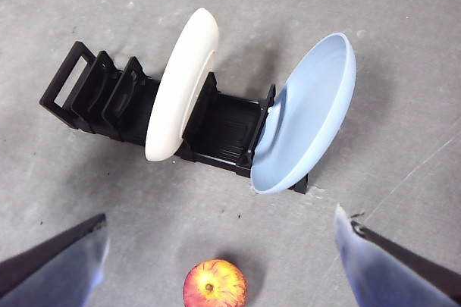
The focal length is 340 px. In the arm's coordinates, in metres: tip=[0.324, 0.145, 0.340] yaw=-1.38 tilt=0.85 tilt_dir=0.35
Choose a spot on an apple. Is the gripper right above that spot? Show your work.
Apple: pixel (215, 285)
Going straight down, the gripper lands at: (267, 295)
Offset right in the image ≈ -0.054 m
Offset up in the image ≈ 0.006 m
Image right, in the arm's axes = (cos(yaw), sin(yaw)) = (cos(-1.38), sin(-1.38)) = (0.190, -0.982)
Image up, in the arm's axes = (-sin(yaw), cos(yaw)) = (0.982, 0.190)
Move = offset right * image right + offset up * image up = -0.054 * (0.190, -0.982) + 0.006 * (0.982, 0.190) = (-0.004, 0.054) m
Target = tip + move = (0.324, 0.145) + (-0.004, 0.054) = (0.320, 0.199) m
Length of the move = sqrt((-0.004)^2 + 0.054^2) = 0.054 m
Lined up (within 0.02 m)? 0.054 >= 0.02, so no
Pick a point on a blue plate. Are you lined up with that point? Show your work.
Blue plate: pixel (308, 111)
Going straight down, the gripper lands at: (267, 295)
Offset right in the image ≈ 0.061 m
Offset up in the image ≈ 0.197 m
Image right, in the arm's axes = (cos(yaw), sin(yaw)) = (cos(-1.38), sin(-1.38)) = (0.190, -0.982)
Image up, in the arm's axes = (-sin(yaw), cos(yaw)) = (0.982, 0.190)
Move = offset right * image right + offset up * image up = 0.061 * (0.190, -0.982) + 0.197 * (0.982, 0.190) = (0.205, -0.022) m
Target = tip + move = (0.324, 0.145) + (0.205, -0.022) = (0.529, 0.123) m
Length of the move = sqrt(0.205^2 + (-0.022)^2) = 0.206 m
Lined up (within 0.02 m)? 0.206 >= 0.02, so no
